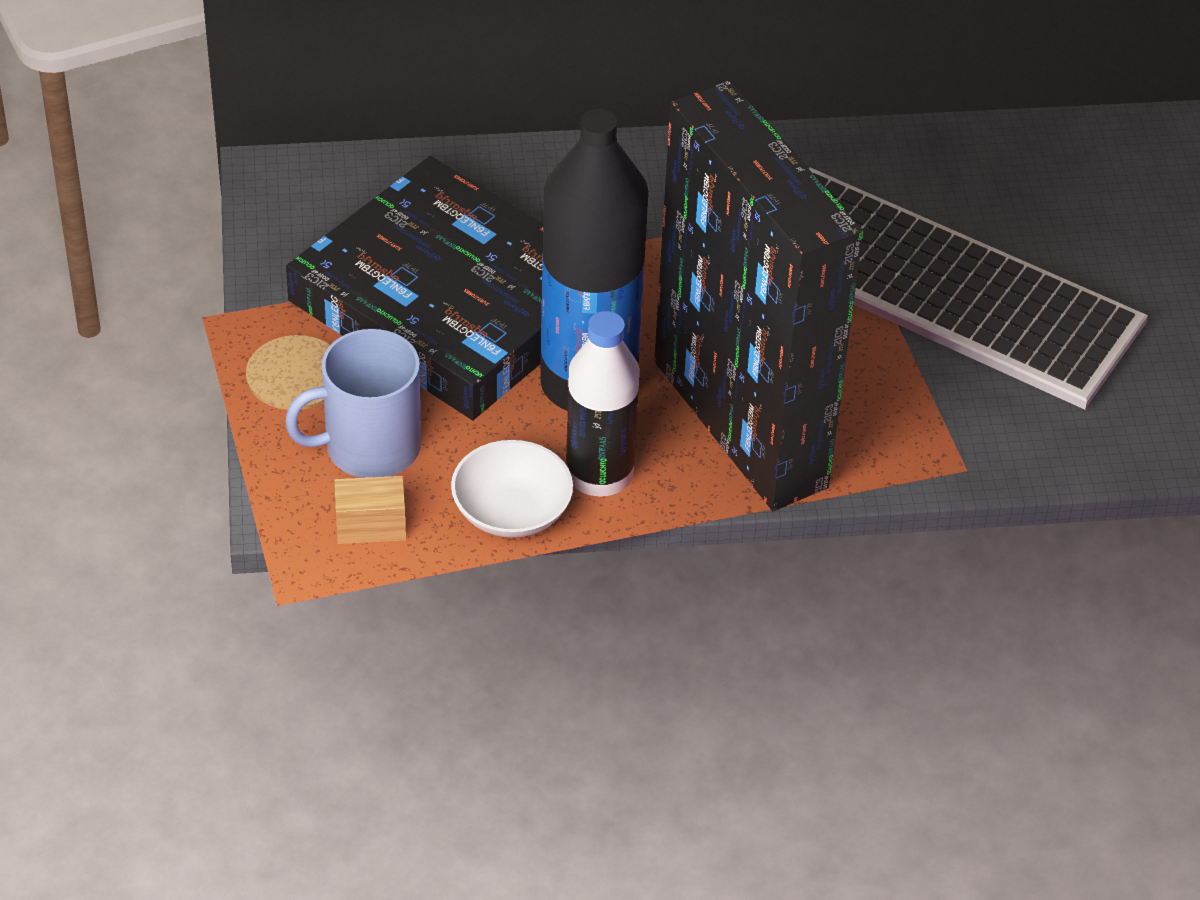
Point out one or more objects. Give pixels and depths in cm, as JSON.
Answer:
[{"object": "keyboard", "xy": [985, 300], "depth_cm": 268.5}, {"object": "mug", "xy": [366, 404], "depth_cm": 246.9}]

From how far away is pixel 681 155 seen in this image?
95.60 inches

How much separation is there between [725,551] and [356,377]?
955 mm

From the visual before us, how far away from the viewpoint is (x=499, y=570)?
339.3cm

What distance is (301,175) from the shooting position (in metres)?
2.794

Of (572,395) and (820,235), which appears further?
(572,395)

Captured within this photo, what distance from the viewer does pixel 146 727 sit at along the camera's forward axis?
322.9cm

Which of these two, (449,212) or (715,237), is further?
(449,212)

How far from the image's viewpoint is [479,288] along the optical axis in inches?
103.65

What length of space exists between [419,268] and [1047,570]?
107.7 centimetres

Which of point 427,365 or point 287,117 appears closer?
point 427,365

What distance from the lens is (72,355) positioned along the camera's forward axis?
3.600 metres

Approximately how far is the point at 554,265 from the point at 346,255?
0.261 metres

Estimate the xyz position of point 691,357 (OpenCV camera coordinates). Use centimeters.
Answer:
(8.0, -8.1, 256.4)

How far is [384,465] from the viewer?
2.530 metres

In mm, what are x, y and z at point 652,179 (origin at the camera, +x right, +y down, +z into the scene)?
(51, -260, 2804)

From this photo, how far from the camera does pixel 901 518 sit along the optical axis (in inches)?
99.97

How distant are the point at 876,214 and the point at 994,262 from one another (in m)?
0.123
